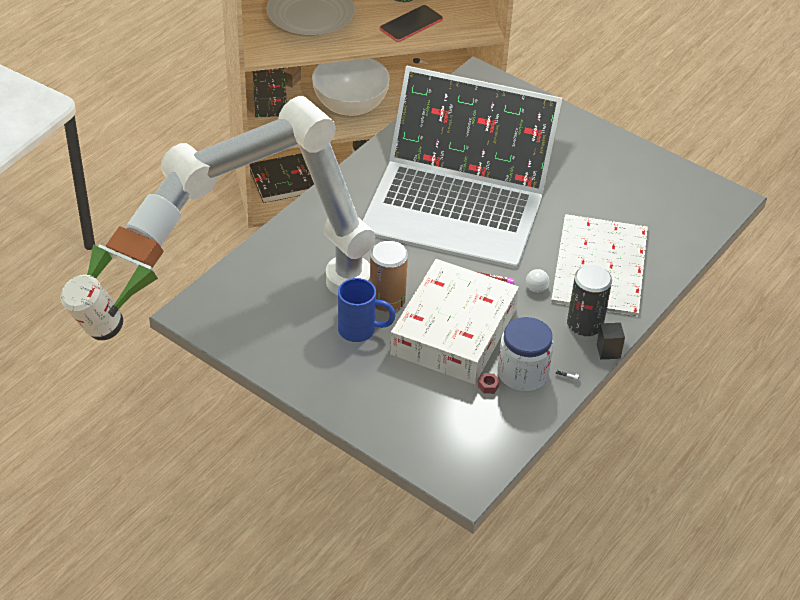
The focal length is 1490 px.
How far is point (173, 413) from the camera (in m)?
3.433
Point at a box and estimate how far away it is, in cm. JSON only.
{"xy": [454, 321], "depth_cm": 259.2}
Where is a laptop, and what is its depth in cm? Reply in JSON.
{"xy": [465, 167], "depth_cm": 291.9}
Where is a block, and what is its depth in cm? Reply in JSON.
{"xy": [610, 341], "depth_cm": 258.8}
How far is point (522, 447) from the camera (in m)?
2.480
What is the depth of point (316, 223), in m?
2.837
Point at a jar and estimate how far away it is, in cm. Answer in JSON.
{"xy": [525, 354], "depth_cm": 249.5}
